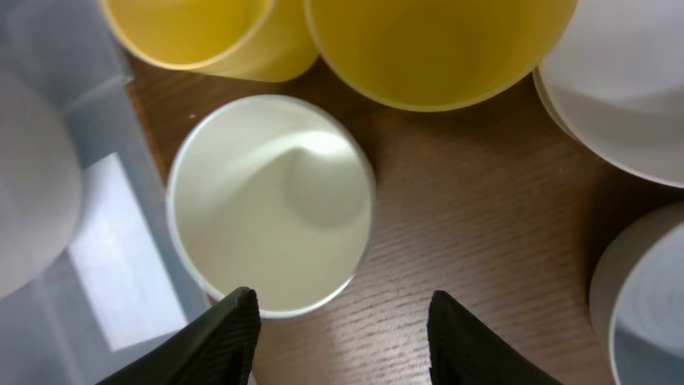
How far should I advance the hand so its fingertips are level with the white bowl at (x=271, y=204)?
about 0.095 m
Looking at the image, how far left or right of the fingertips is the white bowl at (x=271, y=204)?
left: 0.037 m
